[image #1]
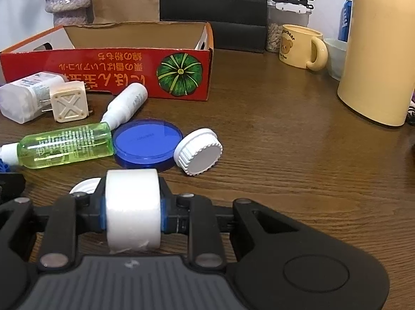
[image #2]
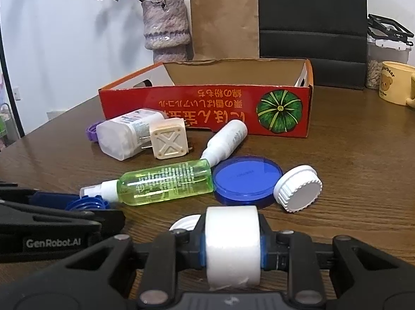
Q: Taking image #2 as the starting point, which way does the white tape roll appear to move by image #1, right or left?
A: Left
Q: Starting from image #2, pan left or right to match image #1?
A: Right
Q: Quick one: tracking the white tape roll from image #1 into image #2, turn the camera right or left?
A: Right
